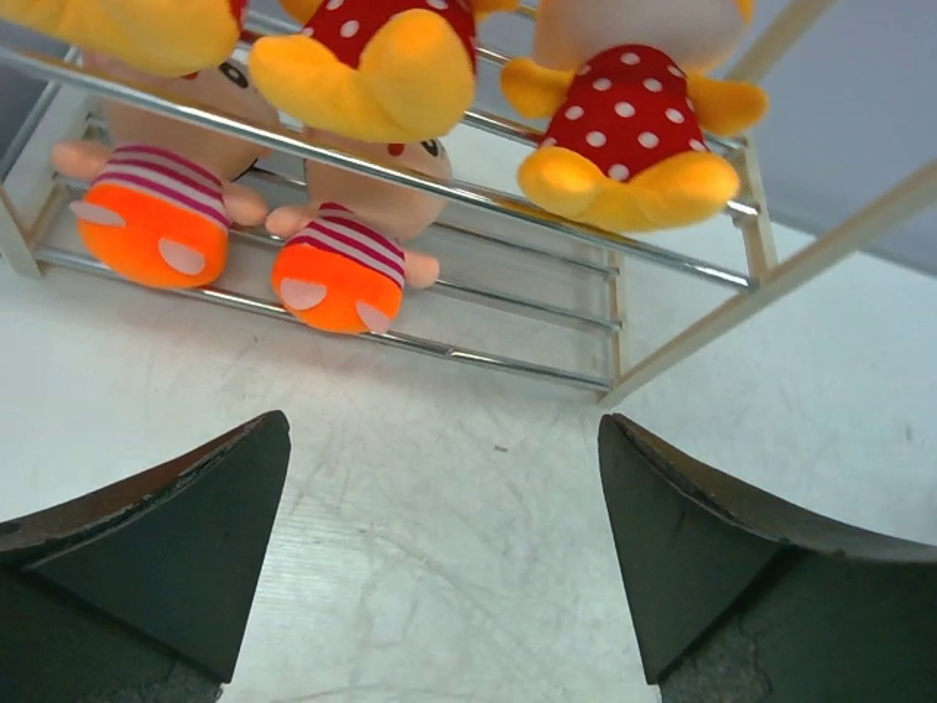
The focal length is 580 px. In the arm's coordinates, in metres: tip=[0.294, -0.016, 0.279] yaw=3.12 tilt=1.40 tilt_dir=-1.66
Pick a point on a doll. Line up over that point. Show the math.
Doll: pixel (372, 72)
Where the gripper would land: (325, 569)
Offset right in the image ≈ -0.029 m, ignoring height (the point only appears right of the landing spot because of the viewpoint)
Offset up in the image ≈ 0.154 m
Image right, in the arm's axes = (cos(yaw), sin(yaw)) = (cos(3.12), sin(3.12)) = (-1.000, 0.022)
Image up, in the arm's axes = (-sin(yaw), cos(yaw)) = (-0.022, -1.000)
Move = offset right · image right + offset up · image up = -0.029 · (-1.000, 0.022) + 0.154 · (-0.022, -1.000) = (0.026, -0.155) m
Target = tip + move = (0.294, -0.016) + (0.026, -0.155) = (0.320, -0.171) m
Length of the move = √(0.026² + (-0.155)²) = 0.157 m
Lined up already (within 0.02 m)? 0.157 ≥ 0.02, so no
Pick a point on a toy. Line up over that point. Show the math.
Toy: pixel (622, 161)
Where the gripper would land: (325, 569)
Offset right in the image ≈ 0.091 m
Offset up in the image ≈ 0.155 m
Image right, in the arm's axes = (cos(yaw), sin(yaw)) = (cos(3.12), sin(3.12)) = (-1.000, 0.022)
Image up, in the arm's axes = (-sin(yaw), cos(yaw)) = (-0.022, -1.000)
Move = offset right · image right + offset up · image up = 0.091 · (-1.000, 0.022) + 0.155 · (-0.022, -1.000) = (-0.094, -0.153) m
Target = tip + move = (0.294, -0.016) + (-0.094, -0.153) = (0.200, -0.169) m
Length of the move = √((-0.094)² + (-0.153)²) = 0.180 m
Lined up already (within 0.02 m)? 0.180 ≥ 0.02, so no
